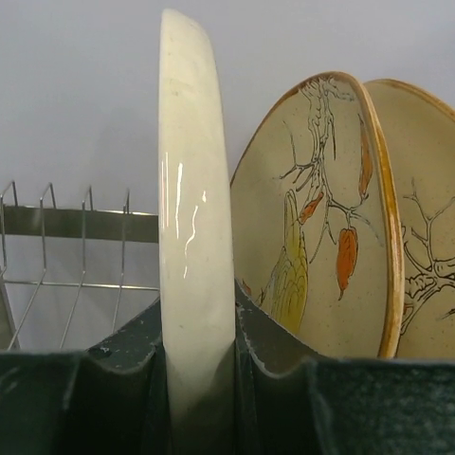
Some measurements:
Q1. If you guide a person sharing the camera's view toward the dish rack at pixel 56,223 by clock directions, with 12 straight ahead, is it closer to 3 o'clock or 9 o'clock? Format: JSON
A1. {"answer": "9 o'clock"}

Q2. Does a rightward nudge carry the dish rack at pixel 56,223 away from the centre or toward the centre of the image? Format: JSON
A2. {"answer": "toward the centre"}

